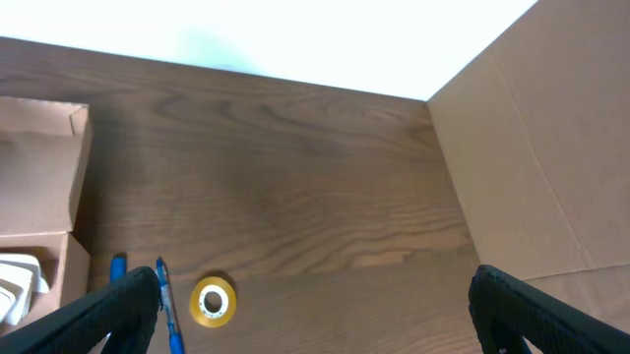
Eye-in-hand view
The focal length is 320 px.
Input: Left/right offset of the tape roll with respect to the end effector, in cm?
Output: left 12.1 centimeters
Input: How far does the TCP still need to travel forward to reach the level of the tape roll, in cm?
Output: about 19.9 centimeters
Input: How far is the tape roll from the tool's pointing line, up or down, in the wrist camera image, in cm?
Output: down 23.8 centimeters
